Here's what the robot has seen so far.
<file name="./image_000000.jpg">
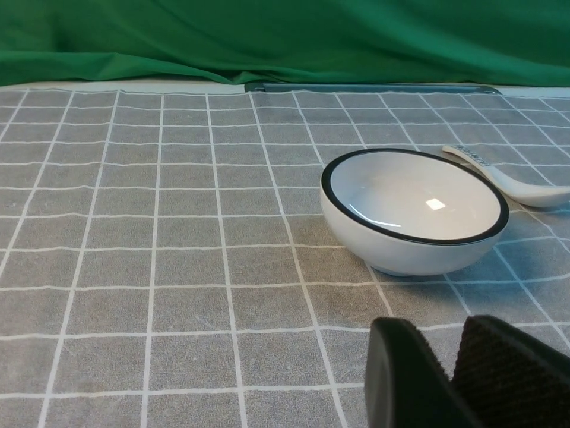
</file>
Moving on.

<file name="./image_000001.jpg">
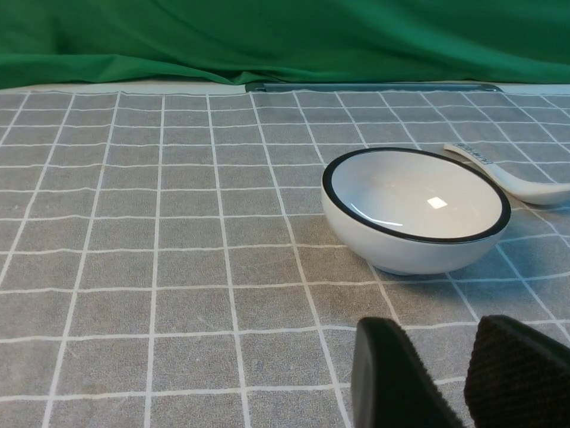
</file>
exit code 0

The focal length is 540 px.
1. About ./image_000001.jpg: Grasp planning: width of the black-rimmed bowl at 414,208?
109 mm
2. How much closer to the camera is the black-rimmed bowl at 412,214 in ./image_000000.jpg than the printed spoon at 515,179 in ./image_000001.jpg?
79 mm
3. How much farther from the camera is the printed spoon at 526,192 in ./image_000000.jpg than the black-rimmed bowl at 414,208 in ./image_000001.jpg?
56 mm
